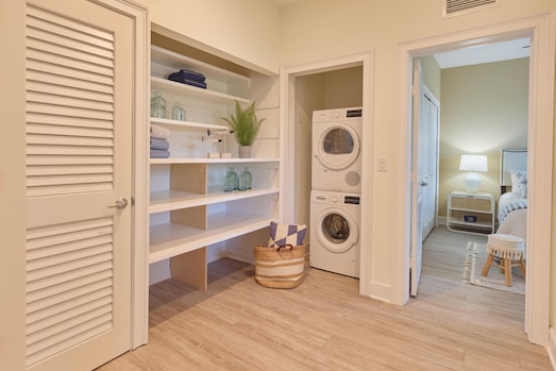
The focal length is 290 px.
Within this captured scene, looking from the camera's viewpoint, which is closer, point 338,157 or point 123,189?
point 123,189

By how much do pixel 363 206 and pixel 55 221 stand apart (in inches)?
86.2

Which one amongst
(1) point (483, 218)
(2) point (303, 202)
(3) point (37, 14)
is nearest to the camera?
(3) point (37, 14)

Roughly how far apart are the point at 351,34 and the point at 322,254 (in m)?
2.18

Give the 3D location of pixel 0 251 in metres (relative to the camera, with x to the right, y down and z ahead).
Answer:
(-1.25, 0.30, 1.36)

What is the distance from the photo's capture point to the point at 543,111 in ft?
6.08

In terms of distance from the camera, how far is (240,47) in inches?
102

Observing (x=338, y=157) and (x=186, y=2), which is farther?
(x=338, y=157)

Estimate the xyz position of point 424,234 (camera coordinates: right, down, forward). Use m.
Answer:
(2.20, 0.73, 4.39)

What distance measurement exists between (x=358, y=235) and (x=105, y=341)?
2.21 m

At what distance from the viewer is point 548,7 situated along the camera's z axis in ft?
5.96

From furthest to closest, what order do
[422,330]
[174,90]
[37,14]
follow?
[174,90]
[422,330]
[37,14]

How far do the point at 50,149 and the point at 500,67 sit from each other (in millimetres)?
6287

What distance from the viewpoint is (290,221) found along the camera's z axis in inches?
128

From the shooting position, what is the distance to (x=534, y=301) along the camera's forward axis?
193cm

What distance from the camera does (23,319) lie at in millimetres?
1434

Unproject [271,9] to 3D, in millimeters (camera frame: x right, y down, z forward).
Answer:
(-62, -1788, 2947)

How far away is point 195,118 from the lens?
301cm

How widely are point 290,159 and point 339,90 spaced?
1313 millimetres

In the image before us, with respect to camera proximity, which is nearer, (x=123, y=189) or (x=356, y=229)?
(x=123, y=189)

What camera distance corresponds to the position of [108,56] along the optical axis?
5.49ft

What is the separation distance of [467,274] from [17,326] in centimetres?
361

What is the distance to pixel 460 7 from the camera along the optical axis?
2105mm
